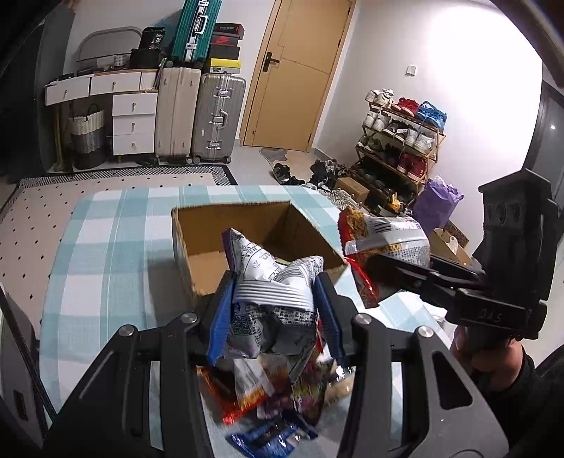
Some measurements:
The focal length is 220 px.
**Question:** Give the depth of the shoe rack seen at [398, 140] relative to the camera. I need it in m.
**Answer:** roughly 1.53 meters

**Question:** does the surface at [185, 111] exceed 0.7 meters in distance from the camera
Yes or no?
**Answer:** yes

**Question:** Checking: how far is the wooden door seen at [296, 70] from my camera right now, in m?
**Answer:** roughly 2.12 meters

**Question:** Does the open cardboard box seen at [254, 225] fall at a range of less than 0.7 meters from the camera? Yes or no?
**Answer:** yes

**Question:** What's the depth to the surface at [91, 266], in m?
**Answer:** roughly 0.30 meters

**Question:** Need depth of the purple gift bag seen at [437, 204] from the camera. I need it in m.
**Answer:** roughly 1.32 meters

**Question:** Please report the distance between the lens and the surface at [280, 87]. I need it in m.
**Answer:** roughly 2.21 meters

